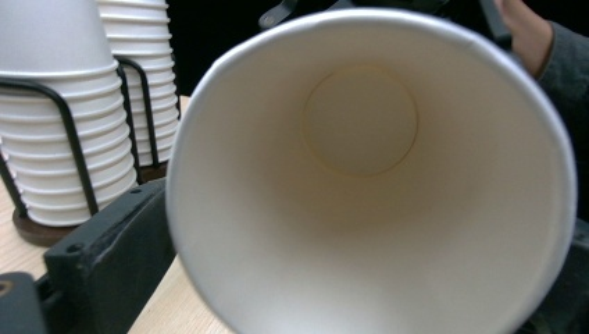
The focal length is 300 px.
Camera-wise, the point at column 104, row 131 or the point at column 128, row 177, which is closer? From the camera's viewpoint, the closer of the point at column 104, row 131 and the point at column 128, row 177 is the point at column 104, row 131.
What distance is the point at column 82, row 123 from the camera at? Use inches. The z-distance from the camera to the point at column 82, row 123 is 8.4 in.
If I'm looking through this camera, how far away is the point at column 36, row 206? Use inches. The point at column 36, row 206 is at a depth of 9.2 in.
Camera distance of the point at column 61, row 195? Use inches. The image puts the point at column 61, row 195 at a depth of 9.0 in.
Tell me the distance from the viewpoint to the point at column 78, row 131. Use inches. The image puts the point at column 78, row 131 at a depth of 8.4 in.
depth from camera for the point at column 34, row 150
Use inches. The estimated depth of the point at column 34, row 150 from the camera is 8.3 in.
